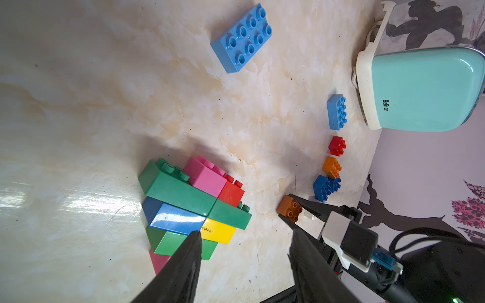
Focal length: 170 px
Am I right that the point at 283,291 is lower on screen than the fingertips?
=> Yes.
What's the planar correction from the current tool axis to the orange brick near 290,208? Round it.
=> Right: 8 cm / down: 13 cm.
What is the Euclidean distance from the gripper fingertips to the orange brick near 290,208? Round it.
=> 21 cm.
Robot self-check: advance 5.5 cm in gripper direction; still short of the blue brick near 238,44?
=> Yes.
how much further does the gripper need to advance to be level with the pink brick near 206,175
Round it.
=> 6 cm.
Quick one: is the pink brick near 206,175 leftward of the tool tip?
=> Yes.
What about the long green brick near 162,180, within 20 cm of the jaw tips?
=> Yes.
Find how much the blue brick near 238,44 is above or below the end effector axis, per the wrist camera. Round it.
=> Up: 10 cm.
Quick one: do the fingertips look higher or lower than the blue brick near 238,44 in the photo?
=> Lower.
